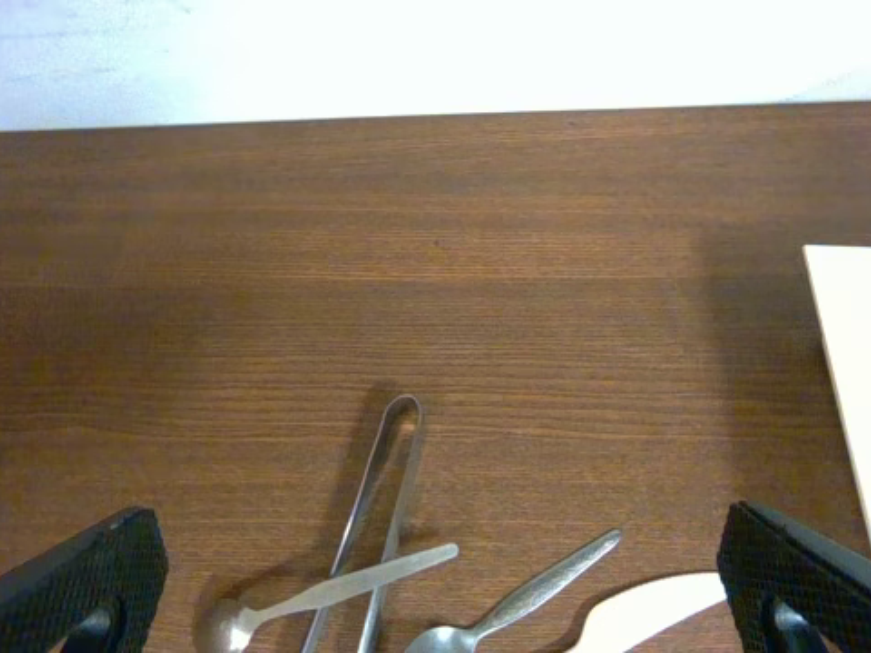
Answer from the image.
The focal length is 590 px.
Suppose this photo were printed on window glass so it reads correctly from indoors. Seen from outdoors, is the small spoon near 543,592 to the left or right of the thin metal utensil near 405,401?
left
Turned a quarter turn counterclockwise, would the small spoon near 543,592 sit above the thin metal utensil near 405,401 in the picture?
yes
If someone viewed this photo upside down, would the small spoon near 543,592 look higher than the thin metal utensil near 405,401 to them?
yes
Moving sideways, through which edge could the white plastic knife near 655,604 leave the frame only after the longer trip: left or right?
left
